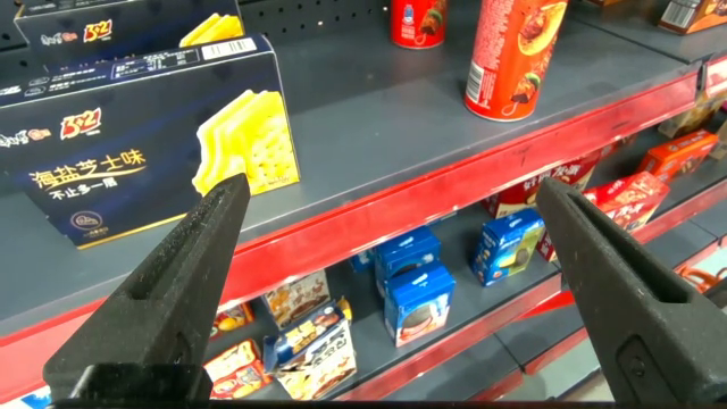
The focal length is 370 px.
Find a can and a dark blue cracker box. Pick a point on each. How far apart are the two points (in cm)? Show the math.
Can: pixel (518, 24), depth ≈ 28.3 cm
Dark blue cracker box: pixel (420, 289), depth ≈ 52.2 cm
Difference in the image plane ≈ 25.6 cm
Depth difference = 52.2 − 28.3 = 23.9 cm
Straight-line distance = √(difference in the image plane² + depth difference²) = √(25.6² + 23.9²) = 35.0 cm
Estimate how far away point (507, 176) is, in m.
0.338
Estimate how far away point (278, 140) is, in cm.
24.8
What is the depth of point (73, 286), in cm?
22.8
